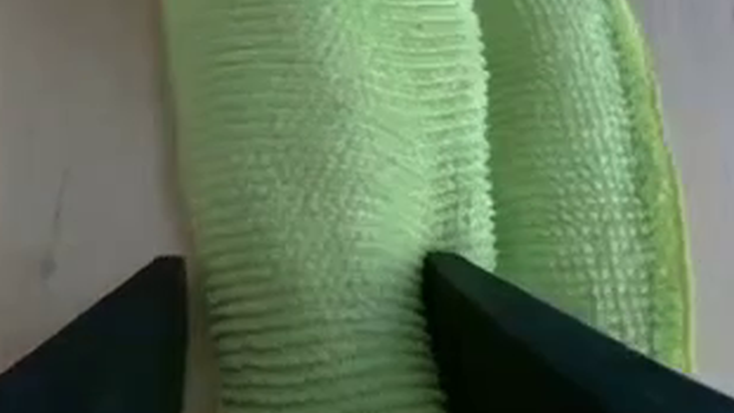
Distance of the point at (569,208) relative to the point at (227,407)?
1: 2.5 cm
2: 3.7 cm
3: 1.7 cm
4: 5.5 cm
4
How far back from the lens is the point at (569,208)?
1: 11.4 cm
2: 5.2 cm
1
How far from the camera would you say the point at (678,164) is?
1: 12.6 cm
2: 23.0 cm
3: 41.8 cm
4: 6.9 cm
1
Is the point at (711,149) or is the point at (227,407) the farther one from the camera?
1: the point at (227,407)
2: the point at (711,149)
2
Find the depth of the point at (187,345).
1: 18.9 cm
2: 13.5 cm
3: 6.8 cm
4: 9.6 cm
4
